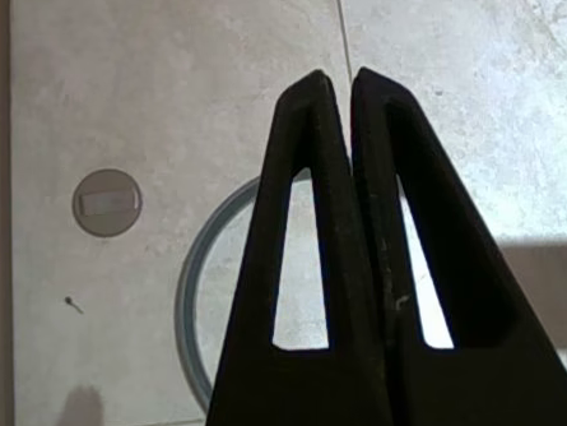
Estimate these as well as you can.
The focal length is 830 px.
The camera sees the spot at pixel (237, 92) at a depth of 29.3 in.
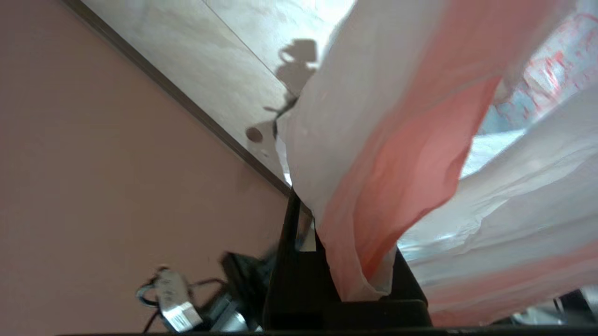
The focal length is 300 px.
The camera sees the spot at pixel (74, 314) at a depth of 24.5 in.
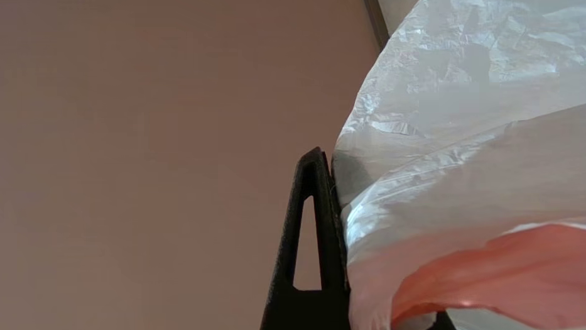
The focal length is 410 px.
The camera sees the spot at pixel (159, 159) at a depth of 34.8 in.
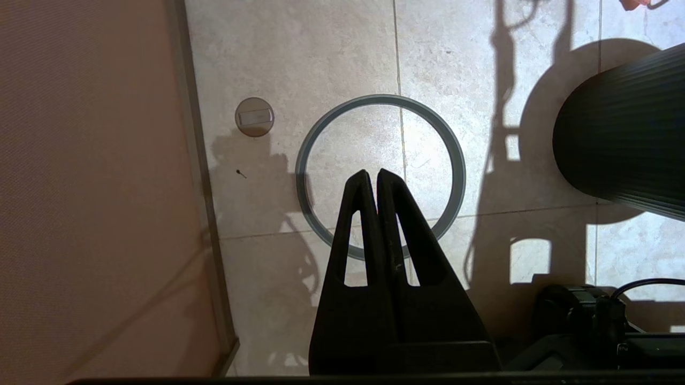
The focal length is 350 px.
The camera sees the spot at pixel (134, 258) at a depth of 13.6 in.
